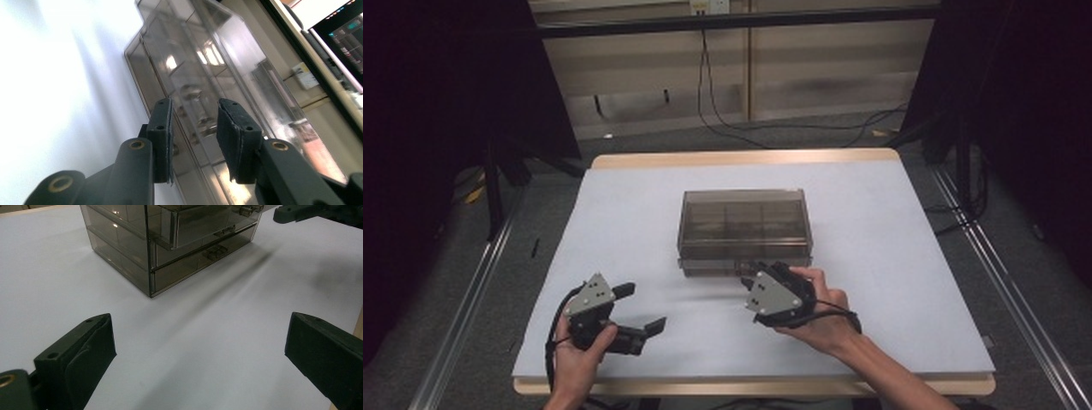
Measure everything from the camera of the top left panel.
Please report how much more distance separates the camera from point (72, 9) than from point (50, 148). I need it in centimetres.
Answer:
8.1 cm
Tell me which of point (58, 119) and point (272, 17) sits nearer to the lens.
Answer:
Point (58, 119)
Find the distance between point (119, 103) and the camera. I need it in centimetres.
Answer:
19.8 cm
